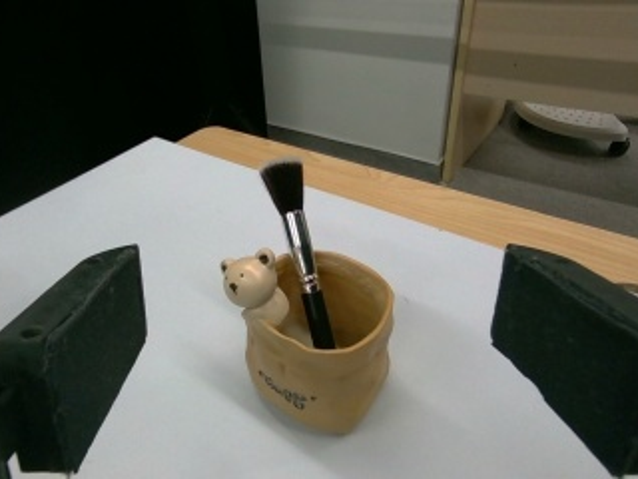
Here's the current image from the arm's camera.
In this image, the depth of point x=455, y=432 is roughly 24.6 cm.
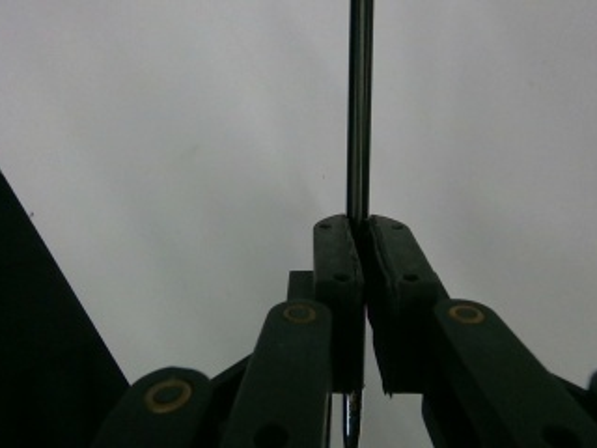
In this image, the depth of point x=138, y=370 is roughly 16.6 cm.
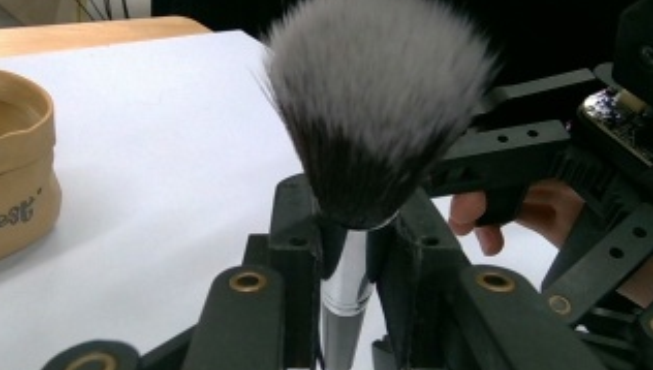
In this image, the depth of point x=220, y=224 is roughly 30.2 cm.
